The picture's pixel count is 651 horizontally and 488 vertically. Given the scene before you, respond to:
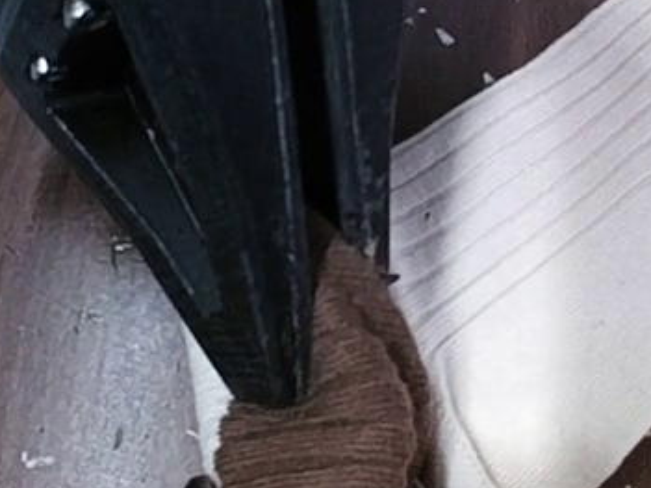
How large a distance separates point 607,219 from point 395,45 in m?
0.063

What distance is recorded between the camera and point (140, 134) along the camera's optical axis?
10.2cm

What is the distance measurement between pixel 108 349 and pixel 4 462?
34 mm

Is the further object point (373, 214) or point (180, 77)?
point (373, 214)

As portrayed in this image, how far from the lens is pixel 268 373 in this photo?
0.284ft

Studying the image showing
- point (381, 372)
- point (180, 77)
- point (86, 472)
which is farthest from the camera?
point (86, 472)

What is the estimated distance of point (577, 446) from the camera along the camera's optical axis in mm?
105

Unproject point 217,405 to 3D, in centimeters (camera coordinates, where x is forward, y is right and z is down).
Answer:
(11.3, -1.9, 3.0)

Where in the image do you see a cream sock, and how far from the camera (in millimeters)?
(618,262), 118 millimeters

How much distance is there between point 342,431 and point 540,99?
89mm

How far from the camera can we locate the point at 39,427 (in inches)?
4.58

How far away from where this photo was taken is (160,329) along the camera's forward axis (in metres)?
0.123

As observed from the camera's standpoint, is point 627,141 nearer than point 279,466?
No

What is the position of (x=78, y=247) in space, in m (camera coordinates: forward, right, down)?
(0.130, -0.053, 0.002)

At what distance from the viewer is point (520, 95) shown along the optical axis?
13.6cm

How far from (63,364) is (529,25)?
0.438 feet

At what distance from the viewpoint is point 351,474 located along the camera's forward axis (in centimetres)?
8.3

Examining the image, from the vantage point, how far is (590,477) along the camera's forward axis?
0.341ft
